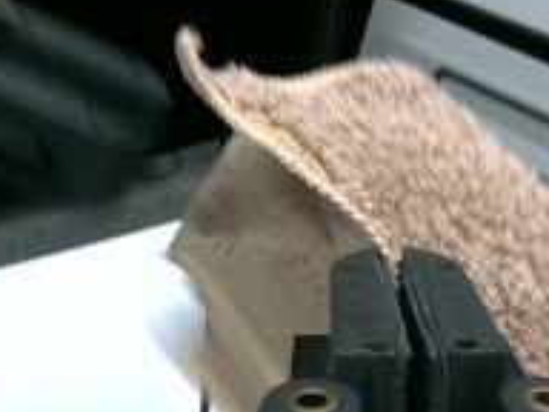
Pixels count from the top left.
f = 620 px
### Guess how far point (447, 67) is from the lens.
153.3 cm

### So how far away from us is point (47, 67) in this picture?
16.7 cm

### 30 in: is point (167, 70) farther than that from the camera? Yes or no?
Yes

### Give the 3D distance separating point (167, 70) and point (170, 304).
110.0 cm

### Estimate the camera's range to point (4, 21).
16.5 cm

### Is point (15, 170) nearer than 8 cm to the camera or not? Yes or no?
No

